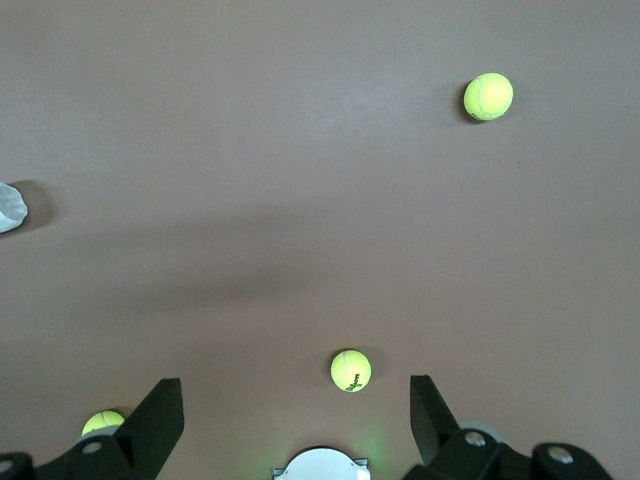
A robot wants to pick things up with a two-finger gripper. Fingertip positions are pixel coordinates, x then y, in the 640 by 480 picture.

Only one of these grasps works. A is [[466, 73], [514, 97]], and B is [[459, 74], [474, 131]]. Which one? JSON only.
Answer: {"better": "A", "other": "slips"}

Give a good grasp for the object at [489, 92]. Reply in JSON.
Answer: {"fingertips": [[480, 68], [490, 126]]}

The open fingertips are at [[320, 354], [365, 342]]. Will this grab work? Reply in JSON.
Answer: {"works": false, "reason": "misses"}

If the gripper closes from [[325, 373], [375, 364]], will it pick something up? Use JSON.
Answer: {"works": true}

